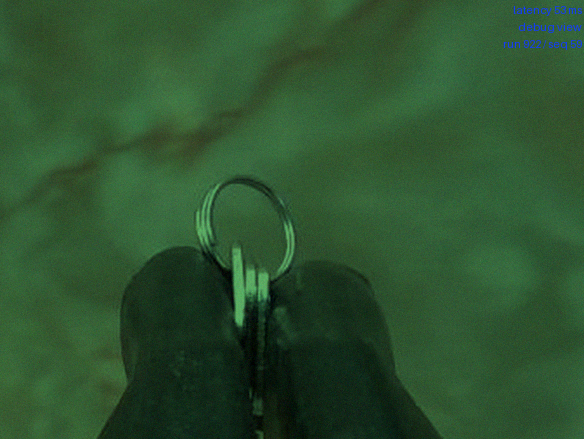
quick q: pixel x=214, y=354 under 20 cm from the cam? yes
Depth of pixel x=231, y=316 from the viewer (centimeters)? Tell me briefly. 8.7 cm, roughly.
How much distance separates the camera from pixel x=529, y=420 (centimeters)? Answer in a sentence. Its depth is about 26.9 cm.
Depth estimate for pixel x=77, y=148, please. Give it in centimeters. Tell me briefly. Roughly 28.7 cm.
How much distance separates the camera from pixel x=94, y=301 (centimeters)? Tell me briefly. About 32.2 cm from the camera.
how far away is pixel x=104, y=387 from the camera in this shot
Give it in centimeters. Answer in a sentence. That's 34.6 cm.
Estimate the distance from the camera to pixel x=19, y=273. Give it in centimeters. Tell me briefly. Estimated at 33.2 cm.
